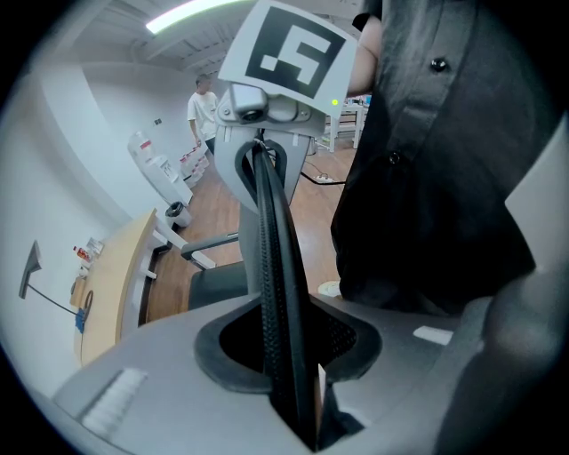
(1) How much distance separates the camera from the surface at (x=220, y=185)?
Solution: It's 216 cm away.
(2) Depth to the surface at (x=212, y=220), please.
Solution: Close to 162 cm.
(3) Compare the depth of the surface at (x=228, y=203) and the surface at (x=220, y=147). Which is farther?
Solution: The surface at (x=228, y=203) is further.
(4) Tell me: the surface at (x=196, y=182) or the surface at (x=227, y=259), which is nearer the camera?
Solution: The closer one is the surface at (x=227, y=259).
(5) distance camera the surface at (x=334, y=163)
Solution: I'd estimate 189 cm.
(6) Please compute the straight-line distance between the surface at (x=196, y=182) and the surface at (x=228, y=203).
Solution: Approximately 141 cm.
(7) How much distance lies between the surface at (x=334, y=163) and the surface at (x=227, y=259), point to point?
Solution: Somewhere around 199 cm.
